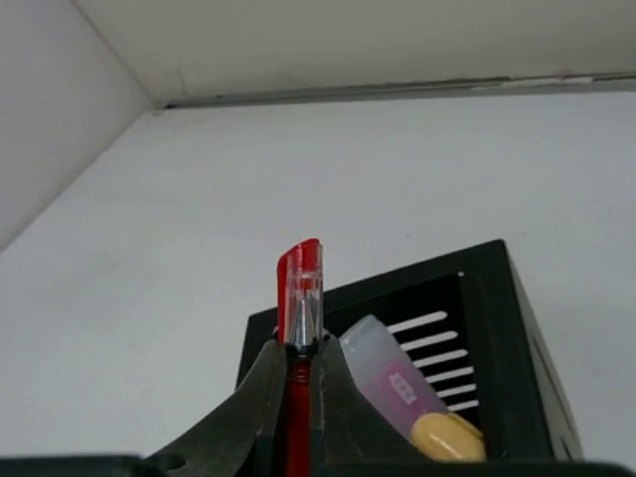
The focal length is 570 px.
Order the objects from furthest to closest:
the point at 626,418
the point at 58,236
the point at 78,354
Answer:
the point at 58,236
the point at 78,354
the point at 626,418

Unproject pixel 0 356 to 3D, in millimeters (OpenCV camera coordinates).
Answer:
(-345, 128, 614)

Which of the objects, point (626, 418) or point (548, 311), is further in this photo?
point (548, 311)

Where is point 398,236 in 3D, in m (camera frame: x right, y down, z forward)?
(0.060, -0.001, 0.430)

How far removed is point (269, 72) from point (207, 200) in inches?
7.98

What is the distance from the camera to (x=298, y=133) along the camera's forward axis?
0.63m

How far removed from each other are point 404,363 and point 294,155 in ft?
1.38

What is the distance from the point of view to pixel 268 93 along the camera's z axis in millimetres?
751

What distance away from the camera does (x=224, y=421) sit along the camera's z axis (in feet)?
0.29

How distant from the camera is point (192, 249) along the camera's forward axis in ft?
1.86

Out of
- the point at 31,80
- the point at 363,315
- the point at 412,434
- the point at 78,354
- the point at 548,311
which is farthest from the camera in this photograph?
the point at 31,80

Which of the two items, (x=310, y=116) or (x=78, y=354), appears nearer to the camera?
(x=78, y=354)

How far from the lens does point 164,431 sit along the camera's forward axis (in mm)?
407

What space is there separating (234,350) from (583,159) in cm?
28.4

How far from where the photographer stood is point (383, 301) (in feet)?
0.69

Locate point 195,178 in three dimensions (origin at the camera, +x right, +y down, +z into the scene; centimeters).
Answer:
(-14.3, -6.9, 67.8)

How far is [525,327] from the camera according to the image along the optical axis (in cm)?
17.3

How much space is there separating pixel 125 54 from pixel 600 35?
712 millimetres

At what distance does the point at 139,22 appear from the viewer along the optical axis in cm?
81.9

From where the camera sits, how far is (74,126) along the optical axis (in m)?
0.90

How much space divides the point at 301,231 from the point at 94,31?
60.8 cm

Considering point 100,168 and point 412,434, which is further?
point 100,168

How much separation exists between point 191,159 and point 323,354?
0.64 metres
